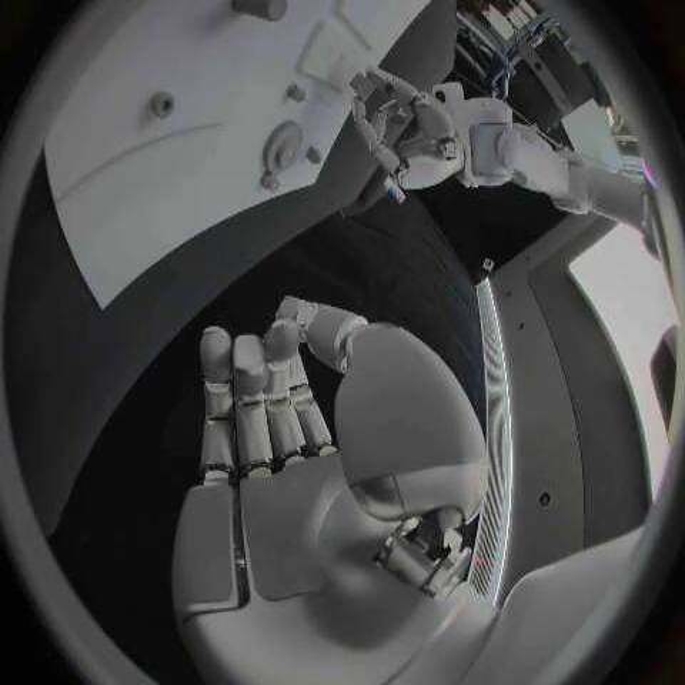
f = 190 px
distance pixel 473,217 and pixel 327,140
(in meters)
2.948 meters
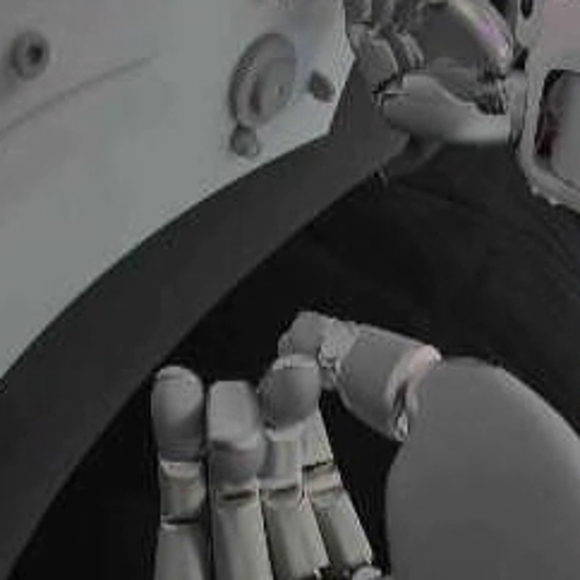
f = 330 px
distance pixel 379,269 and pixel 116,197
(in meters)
0.872 meters
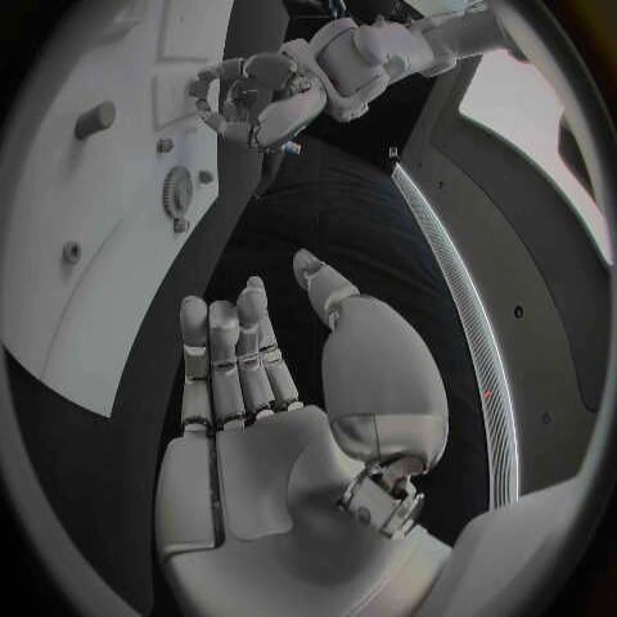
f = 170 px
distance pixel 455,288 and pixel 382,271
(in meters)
0.802 meters
